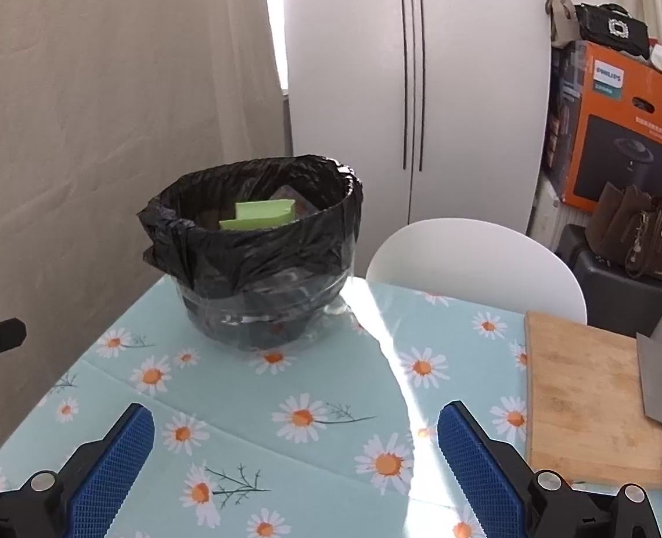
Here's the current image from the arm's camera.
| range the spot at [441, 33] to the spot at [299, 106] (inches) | 24.8 |
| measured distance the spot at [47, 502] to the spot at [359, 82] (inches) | 54.9 |
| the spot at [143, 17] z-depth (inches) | 23.5 |
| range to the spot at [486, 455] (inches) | 3.1 |
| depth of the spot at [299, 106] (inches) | 52.5 |
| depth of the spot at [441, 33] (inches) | 39.6 |
